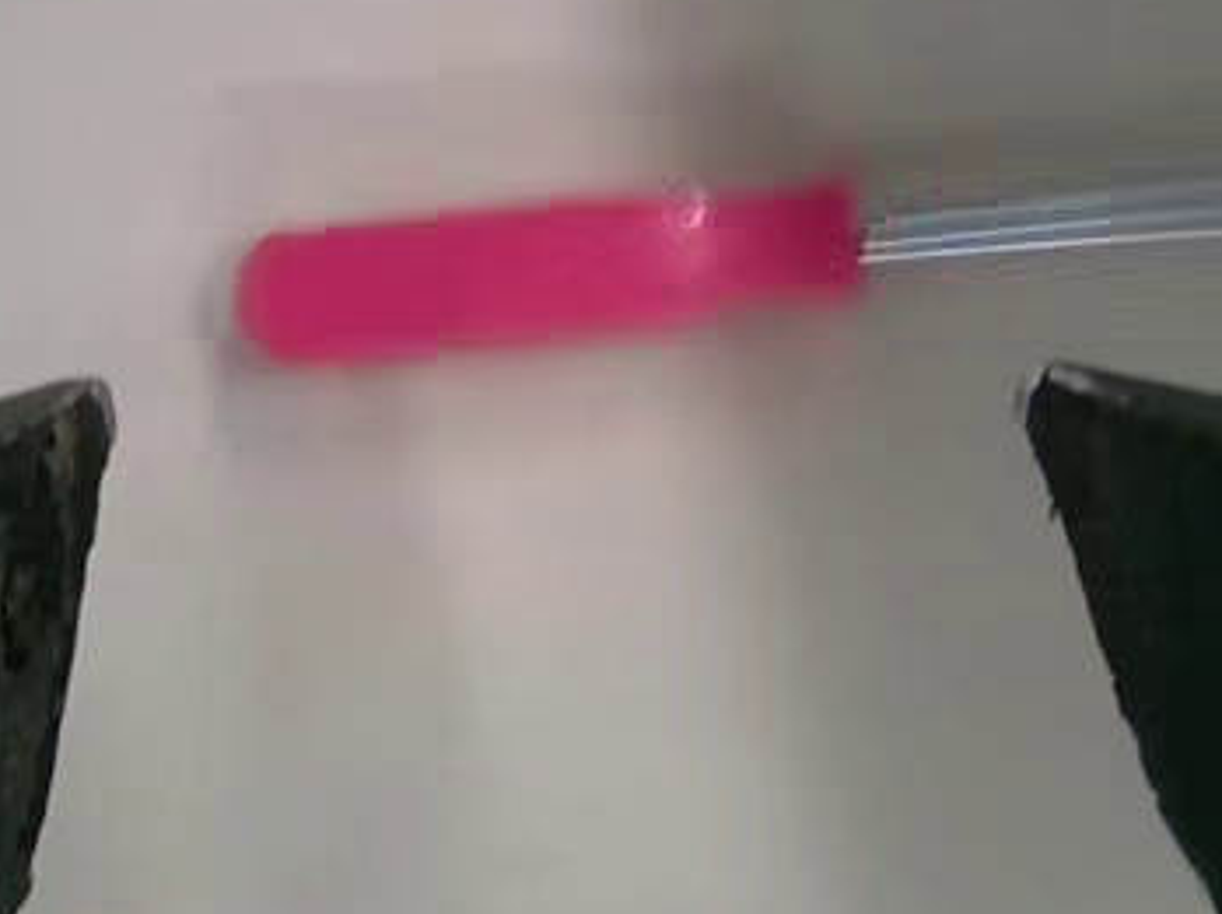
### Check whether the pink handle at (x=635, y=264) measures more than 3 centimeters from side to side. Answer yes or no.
No

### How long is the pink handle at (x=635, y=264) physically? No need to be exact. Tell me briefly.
9 centimeters, roughly.

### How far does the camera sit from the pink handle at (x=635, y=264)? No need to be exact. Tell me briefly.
It's about 19 centimeters away.

